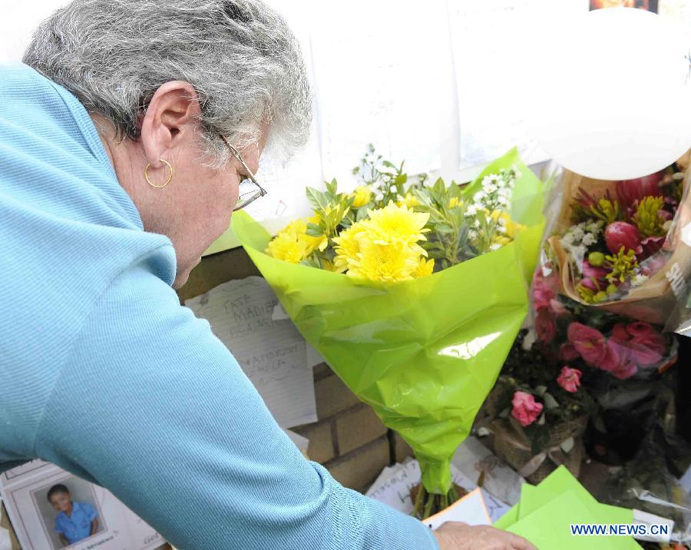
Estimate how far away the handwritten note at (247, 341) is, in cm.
109.7
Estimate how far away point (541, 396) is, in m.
1.145
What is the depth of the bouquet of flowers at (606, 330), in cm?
103.4
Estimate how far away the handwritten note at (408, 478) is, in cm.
122.3
